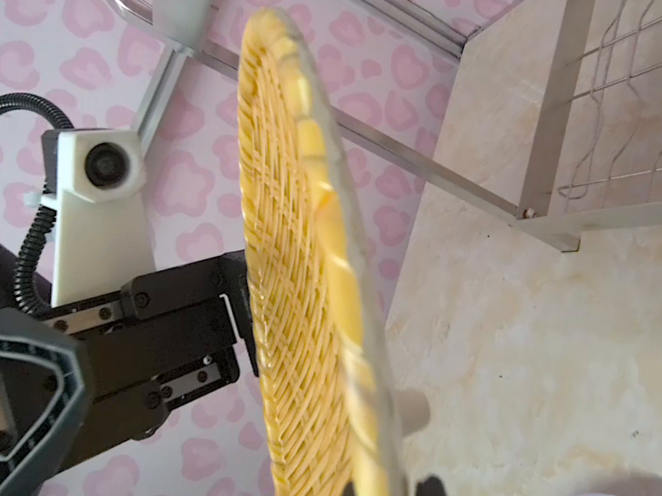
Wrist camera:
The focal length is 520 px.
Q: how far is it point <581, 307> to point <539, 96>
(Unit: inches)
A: approx. 10.3 inches
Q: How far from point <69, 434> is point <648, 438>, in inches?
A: approx. 12.7 inches
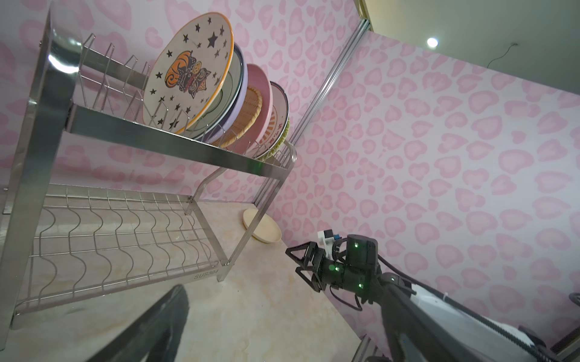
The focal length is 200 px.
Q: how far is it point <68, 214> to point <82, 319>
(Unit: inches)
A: approx. 10.0 inches
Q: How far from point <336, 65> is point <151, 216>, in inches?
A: approx. 36.7 inches
